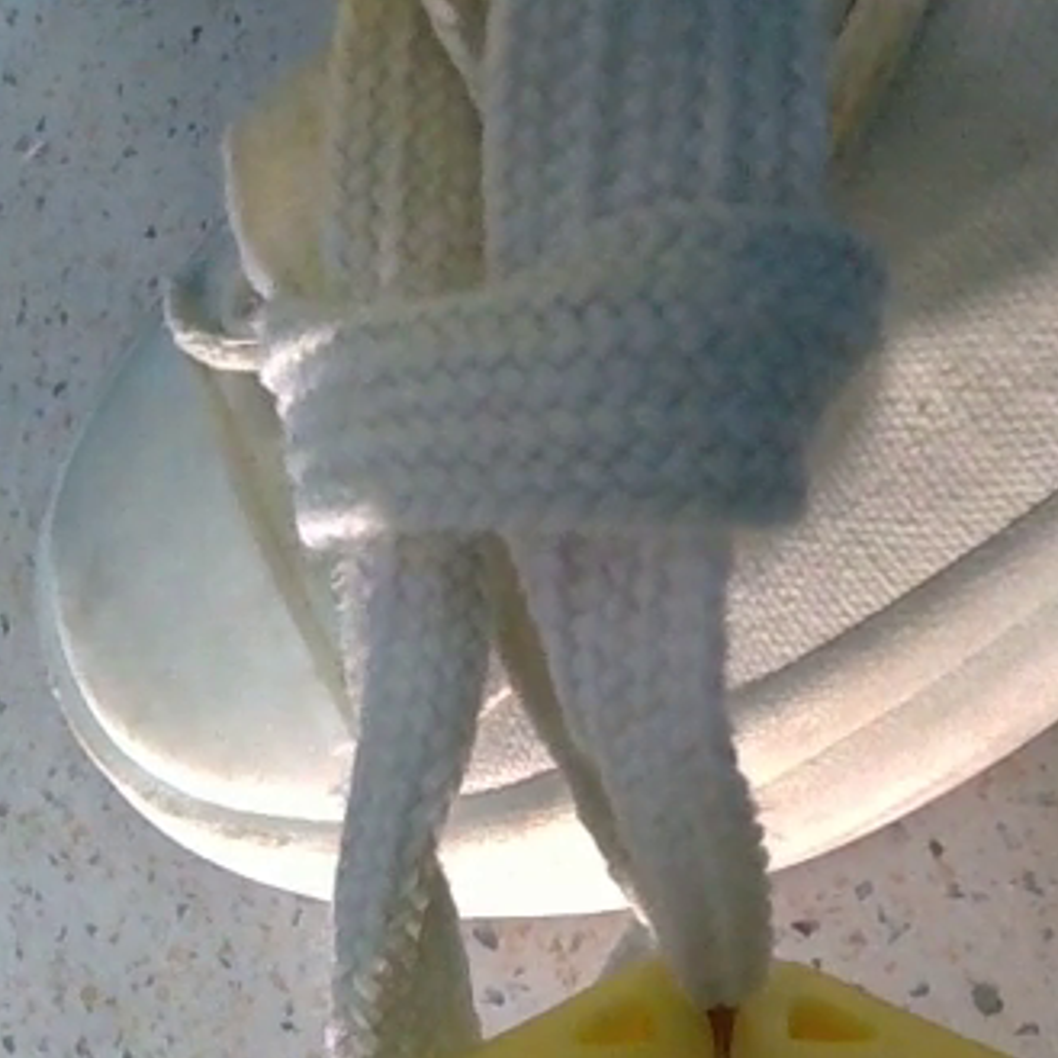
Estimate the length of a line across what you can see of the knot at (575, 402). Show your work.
Real size ≈ 1.6 cm
Edge pixels: (566, 236), (582, 528)
Size in the image = sqrt((582 - 566)^2 + (528 - 236)^2) = 292 px
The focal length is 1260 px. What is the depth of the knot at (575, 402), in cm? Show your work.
Depth = focal length * real size / size in the image = 1260 * 1.6 / 292 = 6.9 cm
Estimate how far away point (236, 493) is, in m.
0.131
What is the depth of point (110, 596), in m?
0.138
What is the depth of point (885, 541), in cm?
10.3
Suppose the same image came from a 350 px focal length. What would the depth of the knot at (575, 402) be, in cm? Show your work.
Depth = focal length * real size / size in the image = 350 * 1.6 / 292 = 1.9 cm
